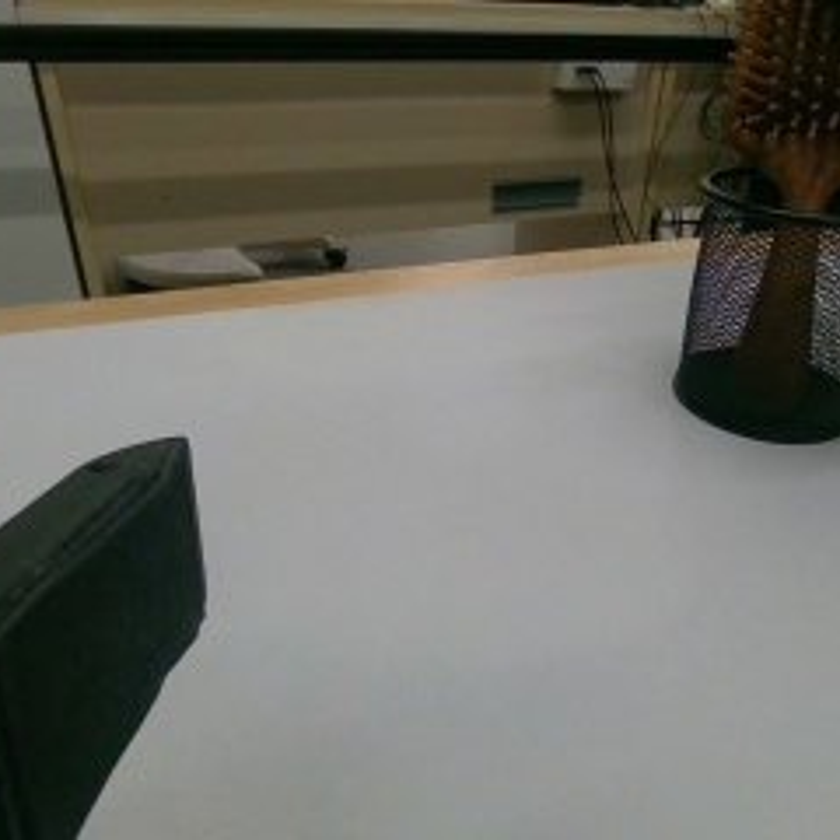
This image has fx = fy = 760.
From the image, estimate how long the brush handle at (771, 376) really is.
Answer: about 80 millimetres
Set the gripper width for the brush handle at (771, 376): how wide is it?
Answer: about 23 millimetres
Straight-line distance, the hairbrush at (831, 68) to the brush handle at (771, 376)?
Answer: about 130 millimetres
